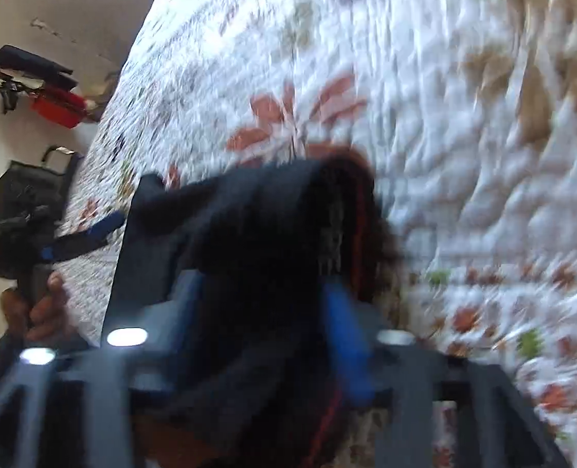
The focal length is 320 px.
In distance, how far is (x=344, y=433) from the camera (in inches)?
5.90

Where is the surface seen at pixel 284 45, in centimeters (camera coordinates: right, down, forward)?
(-0.1, -18.6, 27.4)

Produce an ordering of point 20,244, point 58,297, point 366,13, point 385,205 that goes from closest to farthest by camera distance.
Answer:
point 385,205 < point 366,13 < point 20,244 < point 58,297

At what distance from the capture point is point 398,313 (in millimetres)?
151

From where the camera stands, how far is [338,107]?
20.4 cm

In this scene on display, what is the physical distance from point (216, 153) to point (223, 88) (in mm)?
93

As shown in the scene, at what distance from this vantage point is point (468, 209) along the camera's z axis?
134 mm

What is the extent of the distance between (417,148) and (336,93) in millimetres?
82

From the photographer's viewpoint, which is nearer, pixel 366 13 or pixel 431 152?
pixel 431 152

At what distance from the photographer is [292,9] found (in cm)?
28.6

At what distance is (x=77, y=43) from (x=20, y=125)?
3.153ft

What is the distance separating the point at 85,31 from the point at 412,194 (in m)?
3.108

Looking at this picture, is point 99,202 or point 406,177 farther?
point 99,202

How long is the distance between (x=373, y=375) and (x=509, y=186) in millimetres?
110

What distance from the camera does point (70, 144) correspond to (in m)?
2.120

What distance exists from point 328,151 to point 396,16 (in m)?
0.120

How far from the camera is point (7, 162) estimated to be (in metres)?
1.717

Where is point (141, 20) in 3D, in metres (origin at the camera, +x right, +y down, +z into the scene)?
(-1.212, -1.772, 1.974)

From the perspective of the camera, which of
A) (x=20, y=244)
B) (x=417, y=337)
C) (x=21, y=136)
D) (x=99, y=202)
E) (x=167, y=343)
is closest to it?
(x=167, y=343)

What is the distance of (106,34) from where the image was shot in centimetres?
204.2

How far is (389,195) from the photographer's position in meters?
0.167

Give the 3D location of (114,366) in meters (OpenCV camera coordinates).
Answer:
(-0.043, 0.035, 0.067)

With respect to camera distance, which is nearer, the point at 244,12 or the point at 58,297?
the point at 58,297
